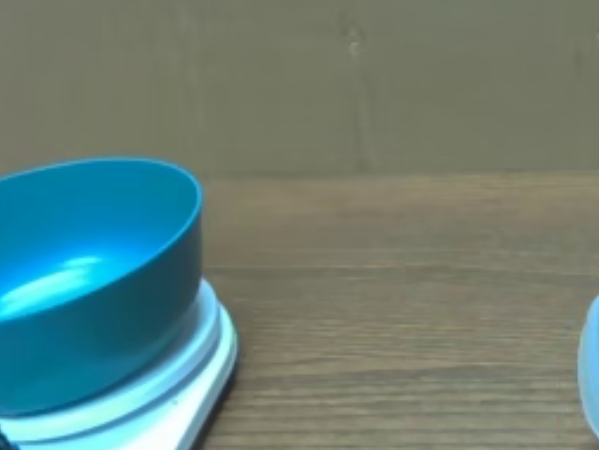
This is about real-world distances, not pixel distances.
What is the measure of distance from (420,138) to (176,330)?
305 millimetres

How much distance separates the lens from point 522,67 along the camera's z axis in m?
0.564

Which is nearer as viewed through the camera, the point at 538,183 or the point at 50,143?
the point at 538,183

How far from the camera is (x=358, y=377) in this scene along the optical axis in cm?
41.1

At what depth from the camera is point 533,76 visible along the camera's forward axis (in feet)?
1.852

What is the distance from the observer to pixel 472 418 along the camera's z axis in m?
0.368

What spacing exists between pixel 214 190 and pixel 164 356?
11.74 inches

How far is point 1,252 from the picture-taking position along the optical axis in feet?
1.494

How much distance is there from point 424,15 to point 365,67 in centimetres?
6.4

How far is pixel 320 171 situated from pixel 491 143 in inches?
5.87

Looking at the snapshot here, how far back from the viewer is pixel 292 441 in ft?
1.240

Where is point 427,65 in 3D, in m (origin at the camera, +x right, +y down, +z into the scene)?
(0.100, -0.124, 0.587)

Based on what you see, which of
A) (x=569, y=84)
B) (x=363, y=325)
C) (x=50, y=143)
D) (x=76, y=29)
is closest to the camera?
(x=363, y=325)

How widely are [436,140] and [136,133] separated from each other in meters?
0.271

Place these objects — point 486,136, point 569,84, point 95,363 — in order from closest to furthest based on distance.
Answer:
point 95,363 < point 569,84 < point 486,136

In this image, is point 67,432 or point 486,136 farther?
point 486,136

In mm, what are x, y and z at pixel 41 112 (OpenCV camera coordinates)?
(-230, -103, 728)

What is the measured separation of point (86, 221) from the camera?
46.5cm

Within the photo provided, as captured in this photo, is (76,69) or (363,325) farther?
(76,69)

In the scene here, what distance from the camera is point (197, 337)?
40.1 cm

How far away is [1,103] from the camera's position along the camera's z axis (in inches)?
29.08

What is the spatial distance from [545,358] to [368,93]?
291 millimetres

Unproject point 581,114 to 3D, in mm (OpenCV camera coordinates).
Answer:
(216, -84, 565)
